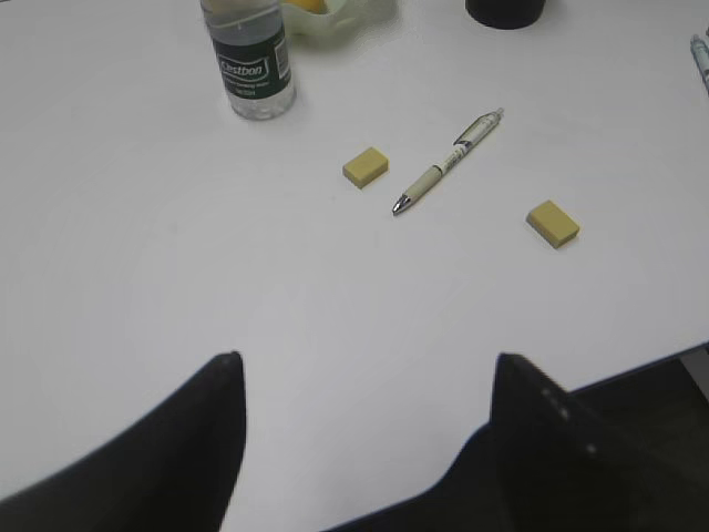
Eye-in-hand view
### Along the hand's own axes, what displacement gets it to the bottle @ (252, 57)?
It's 0.084 m to the left, 0.056 m up and 0.347 m forward in the gripper's frame.

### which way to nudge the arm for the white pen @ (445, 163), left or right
Going by the photo, right.

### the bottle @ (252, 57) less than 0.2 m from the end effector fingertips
No

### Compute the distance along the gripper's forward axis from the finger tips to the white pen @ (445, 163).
0.334 m along the approach axis.

